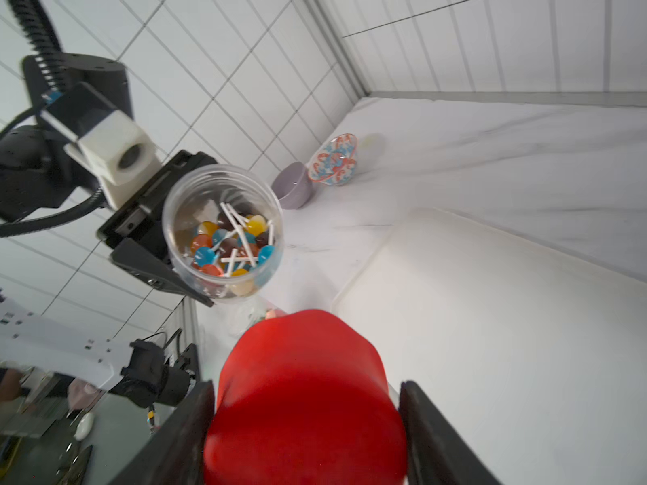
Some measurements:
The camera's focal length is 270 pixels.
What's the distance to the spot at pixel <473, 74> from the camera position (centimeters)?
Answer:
Approximately 48.7 cm.
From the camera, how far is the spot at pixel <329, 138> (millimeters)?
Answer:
Approximately 740 mm.
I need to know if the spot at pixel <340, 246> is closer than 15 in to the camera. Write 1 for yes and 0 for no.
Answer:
0
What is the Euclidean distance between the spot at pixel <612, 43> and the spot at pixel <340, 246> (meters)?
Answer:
Approximately 0.402 m.
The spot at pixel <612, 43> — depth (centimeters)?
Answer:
Approximately 32.8 cm.
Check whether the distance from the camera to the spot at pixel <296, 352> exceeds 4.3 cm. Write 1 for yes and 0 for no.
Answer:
1
